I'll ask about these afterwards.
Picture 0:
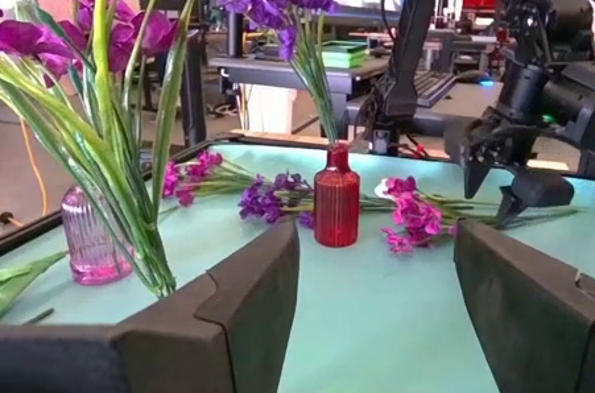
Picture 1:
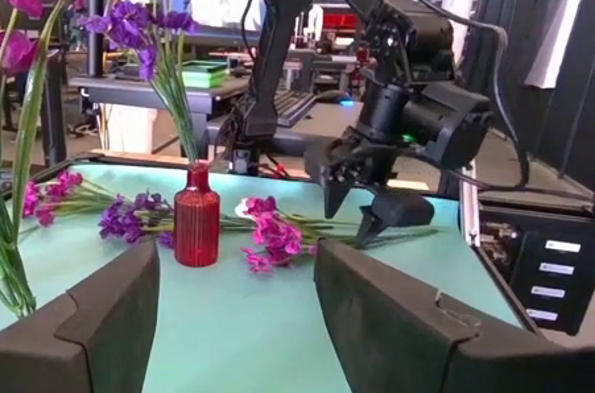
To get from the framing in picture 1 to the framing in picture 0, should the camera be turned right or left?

Left.

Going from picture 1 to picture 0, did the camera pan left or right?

Left.

